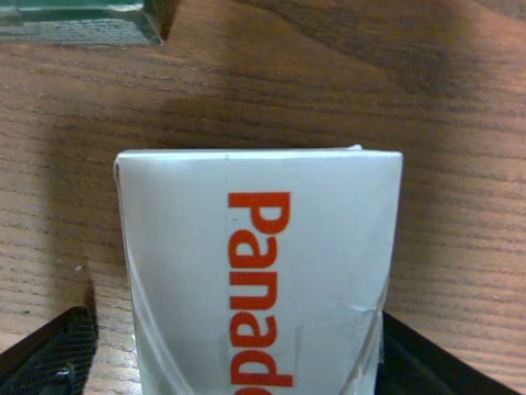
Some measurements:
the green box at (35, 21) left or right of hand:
left
